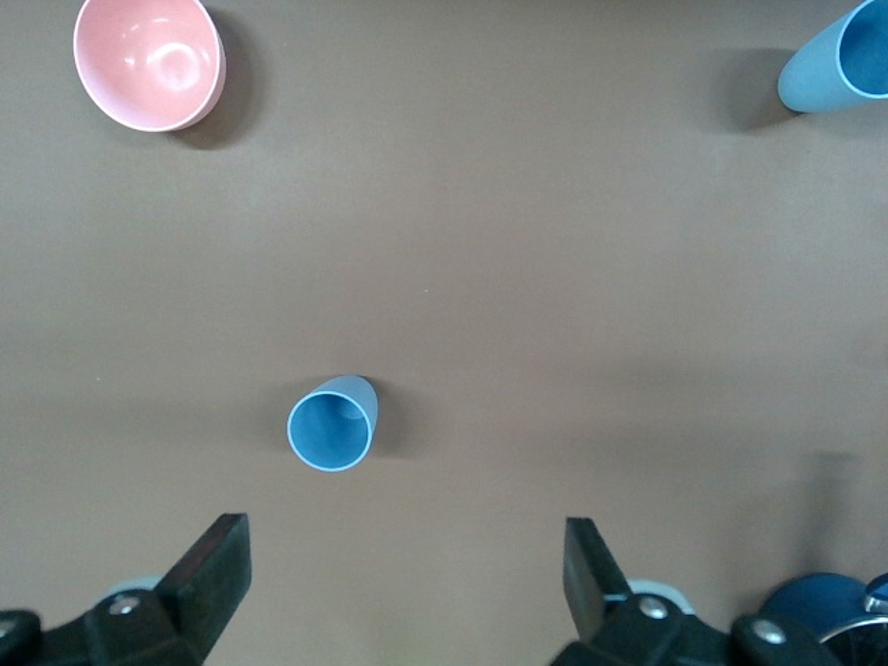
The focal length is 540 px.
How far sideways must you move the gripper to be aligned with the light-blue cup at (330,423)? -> Close to 10.9 cm to the left.
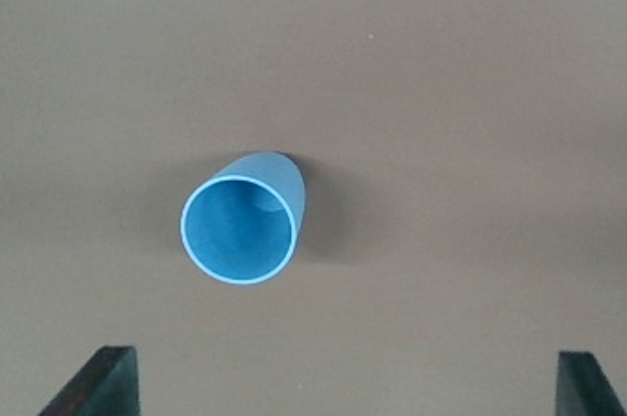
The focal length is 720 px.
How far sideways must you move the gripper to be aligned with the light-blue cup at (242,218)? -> Close to 10.9 cm to the left.
